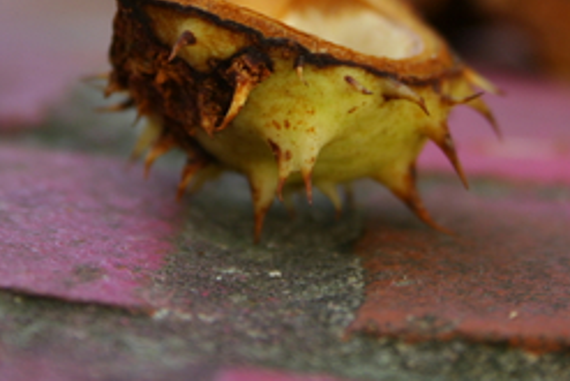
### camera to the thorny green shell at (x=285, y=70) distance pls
19.8 cm from the camera.

